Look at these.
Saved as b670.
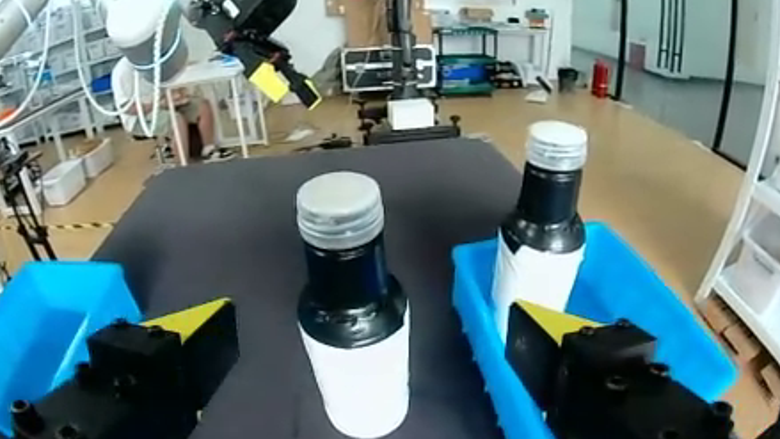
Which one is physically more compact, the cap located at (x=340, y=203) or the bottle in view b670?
The cap
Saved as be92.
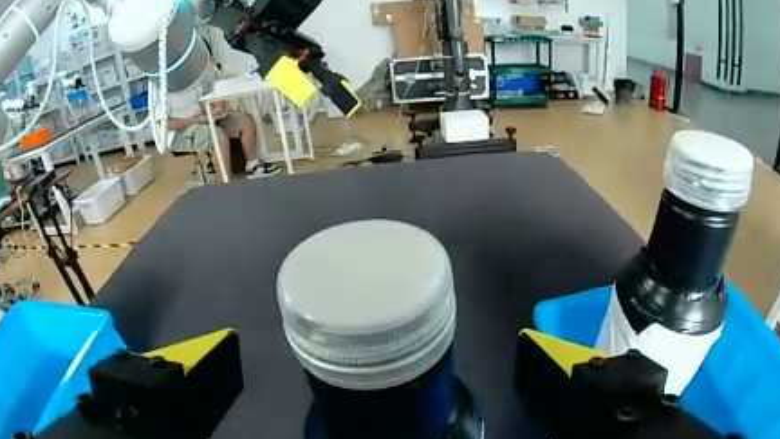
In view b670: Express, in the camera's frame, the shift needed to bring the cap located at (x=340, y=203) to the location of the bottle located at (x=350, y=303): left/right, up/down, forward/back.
Right: 3 mm, down: 50 mm and forward: 14 mm
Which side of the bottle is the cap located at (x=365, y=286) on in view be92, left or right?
Left
